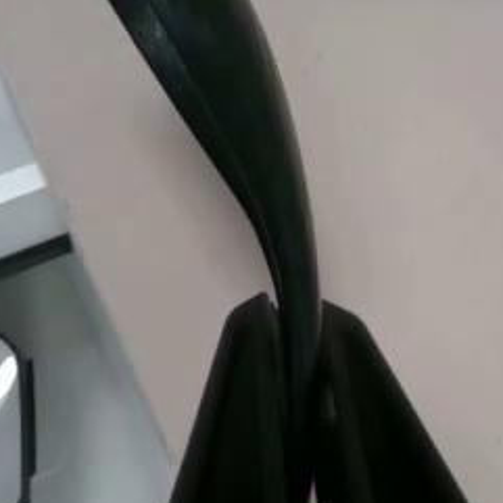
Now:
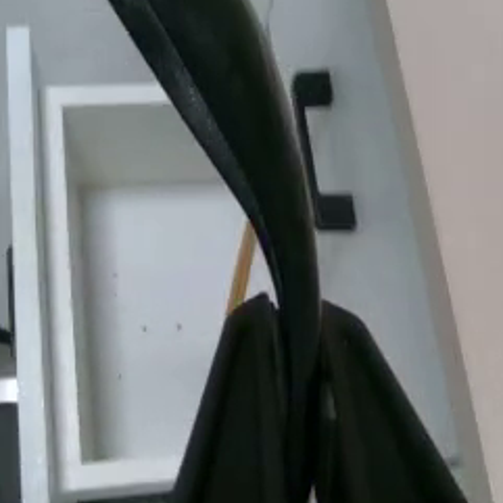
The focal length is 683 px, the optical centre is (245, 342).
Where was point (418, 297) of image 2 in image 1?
out of view
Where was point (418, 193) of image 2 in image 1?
out of view
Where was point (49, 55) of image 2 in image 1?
out of view
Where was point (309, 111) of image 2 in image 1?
out of view
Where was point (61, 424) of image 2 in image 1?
out of view
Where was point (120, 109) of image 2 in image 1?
out of view
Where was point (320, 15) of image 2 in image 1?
out of view
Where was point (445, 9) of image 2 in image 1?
out of view
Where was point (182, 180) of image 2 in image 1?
out of view
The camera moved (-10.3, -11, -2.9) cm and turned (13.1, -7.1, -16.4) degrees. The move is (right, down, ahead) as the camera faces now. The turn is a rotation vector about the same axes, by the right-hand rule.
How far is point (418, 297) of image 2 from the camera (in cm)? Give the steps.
Same point in image 1: out of view, so can't triangulate
Depth by eye: about 29.1 cm
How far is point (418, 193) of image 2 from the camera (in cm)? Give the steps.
Same point in image 1: out of view, so can't triangulate
Depth by eye: about 24.9 cm
